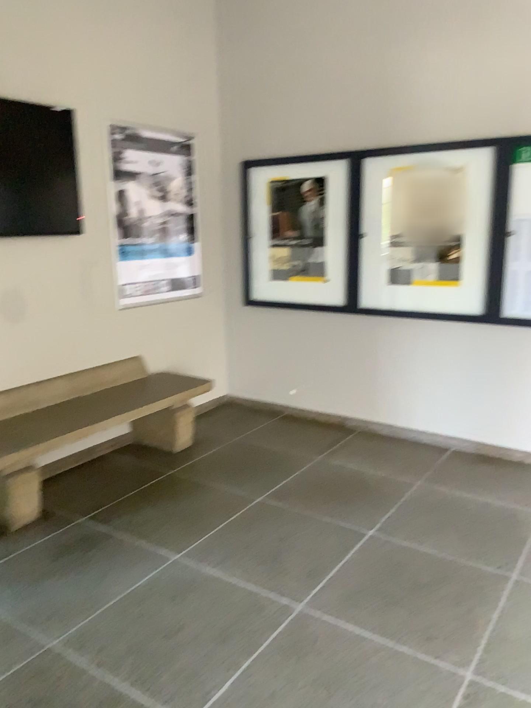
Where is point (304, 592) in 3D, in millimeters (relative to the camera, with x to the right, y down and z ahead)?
(167, 1026, 2467)

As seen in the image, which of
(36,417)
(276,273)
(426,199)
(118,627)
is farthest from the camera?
(276,273)

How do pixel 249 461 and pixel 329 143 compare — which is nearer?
pixel 249 461

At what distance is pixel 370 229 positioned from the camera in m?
4.14

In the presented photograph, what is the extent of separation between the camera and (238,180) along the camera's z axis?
4707mm

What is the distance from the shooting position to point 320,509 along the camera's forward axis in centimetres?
316

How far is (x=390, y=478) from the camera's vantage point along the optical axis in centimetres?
353

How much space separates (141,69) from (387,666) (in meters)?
3.73

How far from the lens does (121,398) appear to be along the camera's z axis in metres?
3.70

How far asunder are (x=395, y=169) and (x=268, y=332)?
1617mm

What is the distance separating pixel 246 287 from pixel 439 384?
1.73 meters

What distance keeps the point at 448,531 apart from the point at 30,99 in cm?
324

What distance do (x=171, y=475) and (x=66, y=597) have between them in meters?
1.22

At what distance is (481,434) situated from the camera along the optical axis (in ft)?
12.9

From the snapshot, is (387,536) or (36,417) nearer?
(387,536)

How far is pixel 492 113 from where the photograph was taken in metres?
3.57

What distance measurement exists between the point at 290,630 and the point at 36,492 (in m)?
1.60

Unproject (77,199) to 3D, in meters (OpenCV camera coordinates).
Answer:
(-1.15, -0.91, 3.65)

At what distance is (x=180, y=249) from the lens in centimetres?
447

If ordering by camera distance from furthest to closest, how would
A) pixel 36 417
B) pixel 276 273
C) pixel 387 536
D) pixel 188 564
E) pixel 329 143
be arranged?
1. pixel 276 273
2. pixel 329 143
3. pixel 36 417
4. pixel 387 536
5. pixel 188 564

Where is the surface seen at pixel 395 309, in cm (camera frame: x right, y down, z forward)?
(92, -26, 414)

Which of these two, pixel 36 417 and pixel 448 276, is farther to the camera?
pixel 448 276

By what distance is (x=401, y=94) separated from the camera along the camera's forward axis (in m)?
3.85
